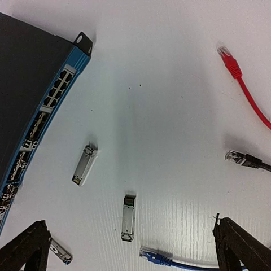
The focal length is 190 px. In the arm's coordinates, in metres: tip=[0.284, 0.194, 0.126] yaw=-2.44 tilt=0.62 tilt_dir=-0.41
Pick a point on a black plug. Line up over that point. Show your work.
Black plug: at (241, 159)
Spot straight below the gripper: (165, 189)
Gap right in the picture ≈ 0.086 m
Gap up in the picture ≈ 0.033 m
Picture right, in the arm's axes = (cos(yaw), sin(yaw)) = (cos(-2.44), sin(-2.44)) = (-0.764, -0.645)
Picture up, in the arm's axes = (-sin(yaw), cos(yaw)) = (0.645, -0.764)
Move = gap right · picture right + gap up · picture up = 0.086 · (-0.764, -0.645) + 0.033 · (0.645, -0.764) = (-0.044, -0.081) m
Target = tip + move = (0.284, 0.194) + (-0.044, -0.081) = (0.240, 0.113) m
Distance to move = √((-0.044)² + (-0.081)²) = 0.092 m
Lined up before moving (within 0.02 m)? 0.092 ≥ 0.02, so no
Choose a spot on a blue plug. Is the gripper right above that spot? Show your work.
Blue plug: at (155, 257)
Spot straight below the gripper: (165, 189)
Gap right in the picture ≈ -0.011 m
Gap up in the picture ≈ -0.088 m
Picture right, in the arm's axes = (cos(yaw), sin(yaw)) = (cos(-2.44), sin(-2.44)) = (-0.764, -0.645)
Picture up, in the arm's axes = (-sin(yaw), cos(yaw)) = (0.645, -0.764)
Move = gap right · picture right + gap up · picture up = -0.011 · (-0.764, -0.645) + (-0.088) · (0.645, -0.764) = (-0.048, 0.074) m
Target = tip + move = (0.284, 0.194) + (-0.048, 0.074) = (0.236, 0.268) m
Distance to move = √((-0.048)² + 0.074²) = 0.088 m
Lined up (within 0.02 m)? 0.088 ≥ 0.02, so no
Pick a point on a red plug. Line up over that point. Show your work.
Red plug: at (228, 59)
Spot straight below the gripper: (165, 189)
Gap right in the picture ≈ 0.085 m
Gap up in the picture ≈ 0.151 m
Picture right, in the arm's axes = (cos(yaw), sin(yaw)) = (cos(-2.44), sin(-2.44)) = (-0.764, -0.645)
Picture up, in the arm's axes = (-sin(yaw), cos(yaw)) = (0.645, -0.764)
Move = gap right · picture right + gap up · picture up = 0.085 · (-0.764, -0.645) + 0.151 · (0.645, -0.764) = (0.032, -0.170) m
Target = tip + move = (0.284, 0.194) + (0.032, -0.170) = (0.316, 0.024) m
Distance to move = √(0.032² + (-0.170)²) = 0.173 m
Lined up before moving (within 0.02 m)? 0.173 ≥ 0.02, so no
